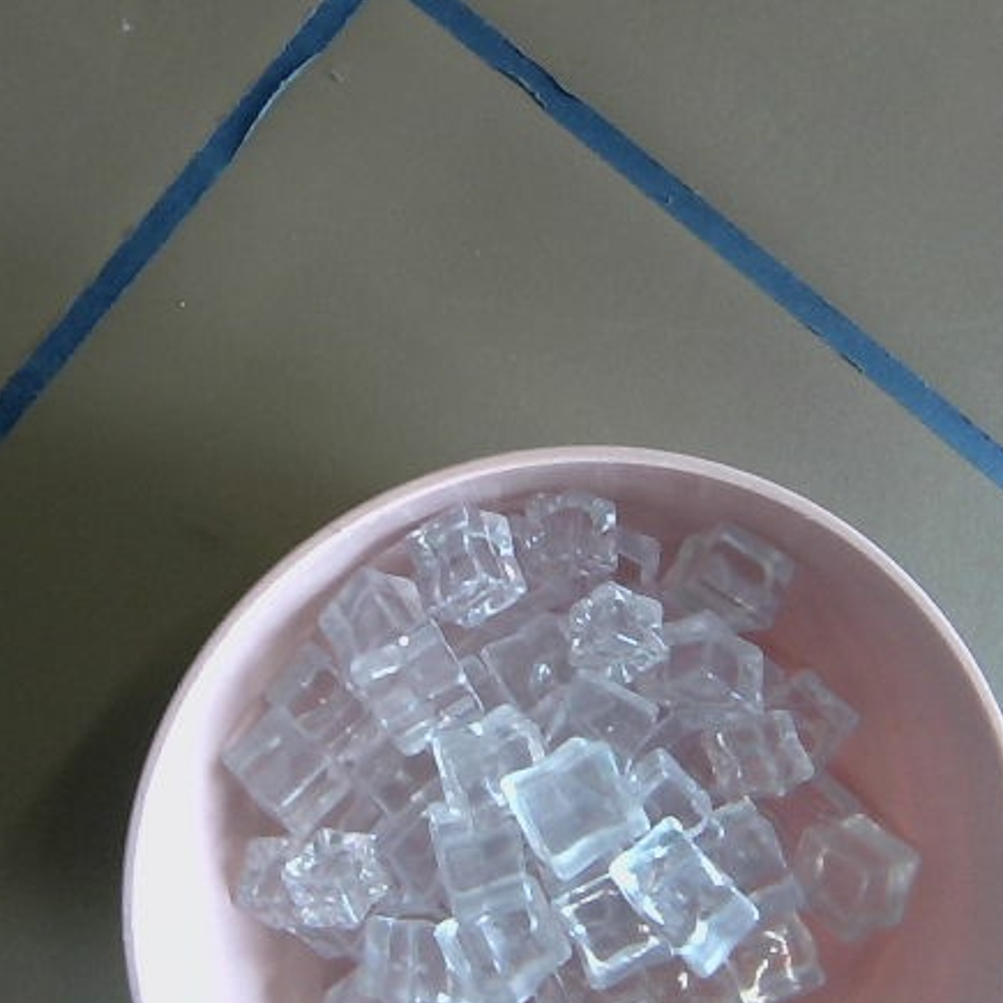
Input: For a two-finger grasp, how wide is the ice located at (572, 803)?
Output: about 2.6 cm
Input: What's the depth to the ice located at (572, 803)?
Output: about 25.3 cm
